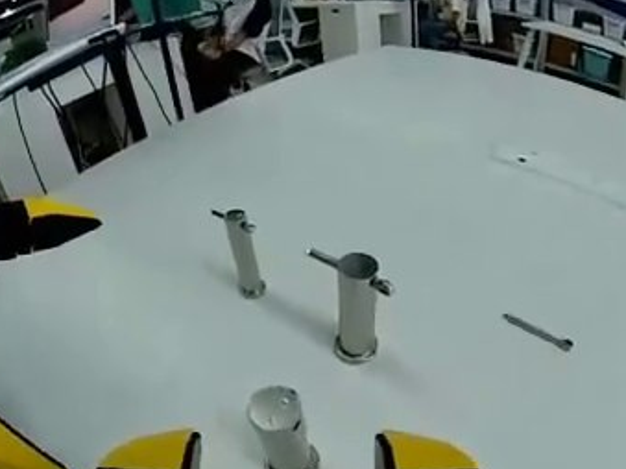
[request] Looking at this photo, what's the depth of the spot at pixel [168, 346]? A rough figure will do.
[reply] 229 millimetres
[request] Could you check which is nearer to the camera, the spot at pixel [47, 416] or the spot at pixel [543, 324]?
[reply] The spot at pixel [47, 416]
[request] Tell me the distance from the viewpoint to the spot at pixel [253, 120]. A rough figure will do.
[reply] 545 millimetres
